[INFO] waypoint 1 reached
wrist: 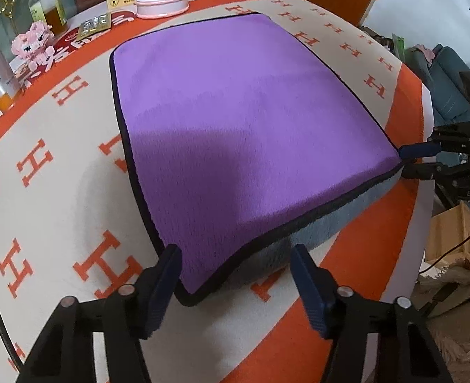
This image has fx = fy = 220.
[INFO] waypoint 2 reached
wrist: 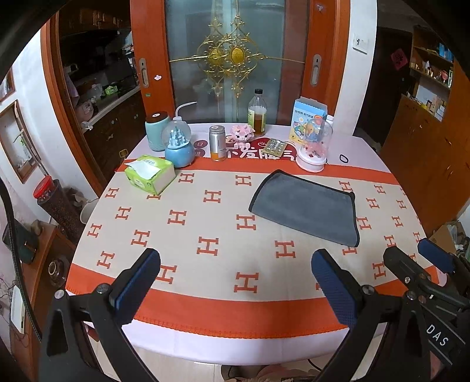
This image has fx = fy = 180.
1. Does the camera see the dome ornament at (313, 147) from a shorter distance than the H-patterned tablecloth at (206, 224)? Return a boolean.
false
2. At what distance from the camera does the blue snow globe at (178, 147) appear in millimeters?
Maybe 535 millimeters.
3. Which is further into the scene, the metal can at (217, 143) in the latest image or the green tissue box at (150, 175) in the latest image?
The metal can lies farther out.
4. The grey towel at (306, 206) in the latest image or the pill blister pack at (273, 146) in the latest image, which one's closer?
the grey towel
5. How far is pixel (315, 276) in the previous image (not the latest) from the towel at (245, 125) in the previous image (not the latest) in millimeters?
Around 146 millimeters.
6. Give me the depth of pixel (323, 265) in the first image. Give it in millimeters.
It's 156 millimeters away.
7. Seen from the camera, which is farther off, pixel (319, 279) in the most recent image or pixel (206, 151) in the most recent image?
Pixel (206, 151) in the most recent image, by depth.
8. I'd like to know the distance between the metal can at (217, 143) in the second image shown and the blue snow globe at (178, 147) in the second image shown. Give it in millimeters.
Close to 127 millimeters.
